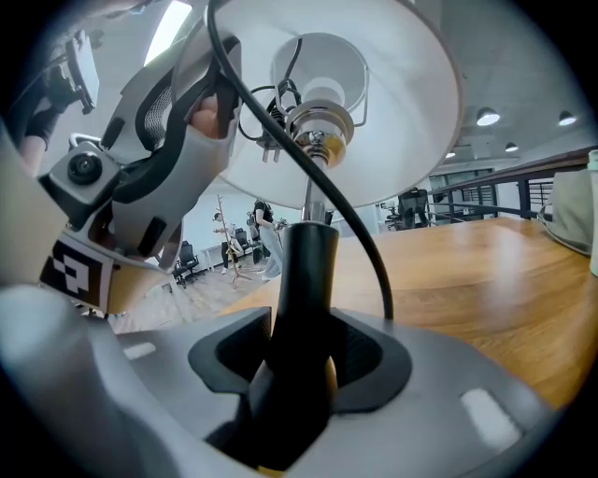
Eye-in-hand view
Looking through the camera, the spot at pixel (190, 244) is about 331.0 centimeters away.
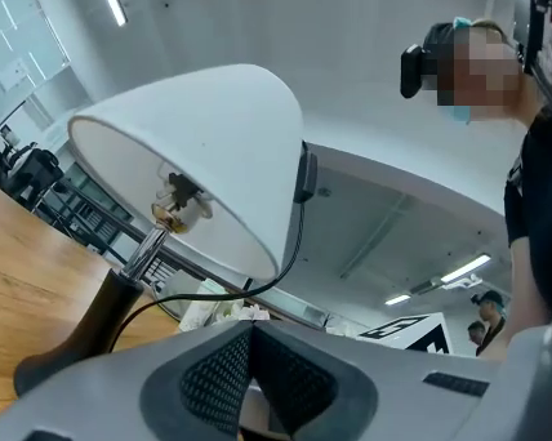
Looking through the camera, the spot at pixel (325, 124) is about 149.3 centimeters away.
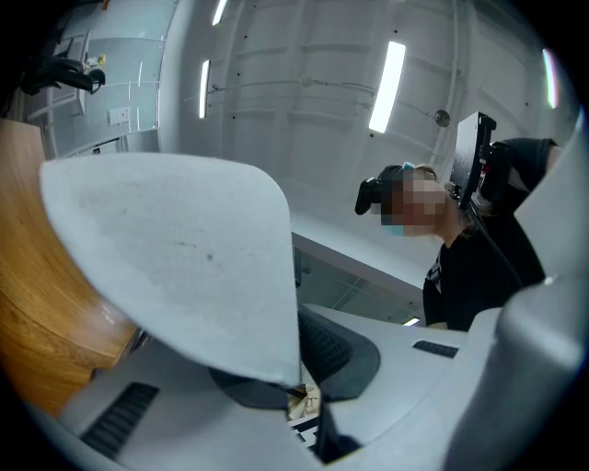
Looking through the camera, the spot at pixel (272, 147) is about 231.1 centimeters away.
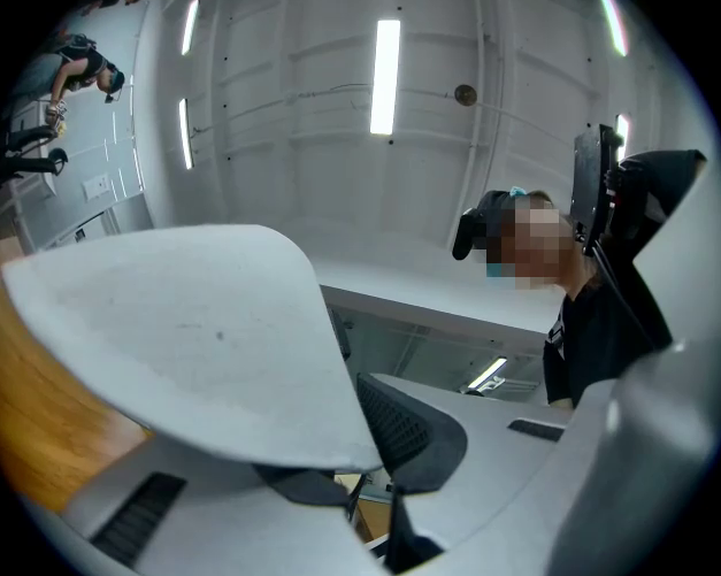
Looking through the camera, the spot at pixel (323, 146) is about 184.7 centimeters away.
